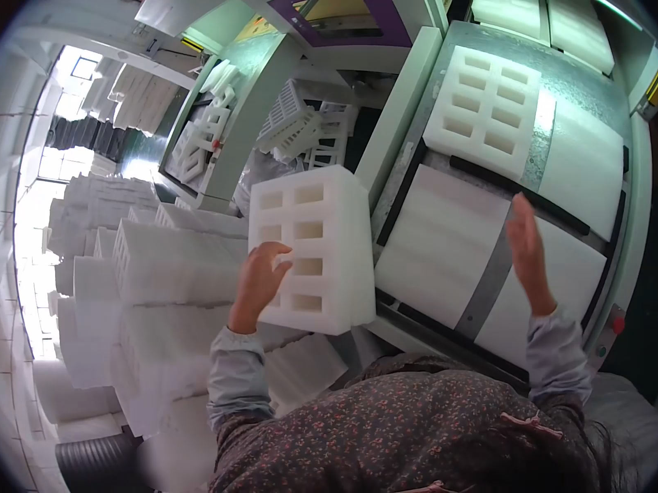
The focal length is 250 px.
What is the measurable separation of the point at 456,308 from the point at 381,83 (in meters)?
1.326

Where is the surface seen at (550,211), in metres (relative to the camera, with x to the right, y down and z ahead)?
(0.490, -0.084, 0.398)

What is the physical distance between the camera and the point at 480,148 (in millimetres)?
438

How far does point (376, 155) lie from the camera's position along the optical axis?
0.600m

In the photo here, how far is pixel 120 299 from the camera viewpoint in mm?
772

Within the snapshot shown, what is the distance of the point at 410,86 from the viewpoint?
1.816 feet

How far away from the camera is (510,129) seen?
15.38 inches

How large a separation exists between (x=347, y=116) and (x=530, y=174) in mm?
1294

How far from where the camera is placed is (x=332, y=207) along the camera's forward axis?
452 mm

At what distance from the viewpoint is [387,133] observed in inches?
23.00

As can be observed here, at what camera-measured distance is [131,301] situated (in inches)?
31.53

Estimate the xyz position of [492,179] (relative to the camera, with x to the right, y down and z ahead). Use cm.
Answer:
(36.6, -15.5, 47.1)

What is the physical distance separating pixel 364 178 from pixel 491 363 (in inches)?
21.76

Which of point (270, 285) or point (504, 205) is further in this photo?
point (504, 205)

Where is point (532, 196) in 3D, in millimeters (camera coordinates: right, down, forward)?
(453, -117, 422)

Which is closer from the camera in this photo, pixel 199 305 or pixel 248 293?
pixel 248 293

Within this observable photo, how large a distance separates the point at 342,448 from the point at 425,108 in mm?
714

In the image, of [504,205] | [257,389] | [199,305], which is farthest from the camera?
[199,305]

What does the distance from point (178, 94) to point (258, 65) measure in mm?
4141

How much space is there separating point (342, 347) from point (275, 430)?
4.412 feet

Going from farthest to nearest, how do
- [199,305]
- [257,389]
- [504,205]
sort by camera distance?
[199,305], [504,205], [257,389]

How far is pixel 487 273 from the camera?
0.465m

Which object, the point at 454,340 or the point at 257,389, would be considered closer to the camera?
the point at 257,389
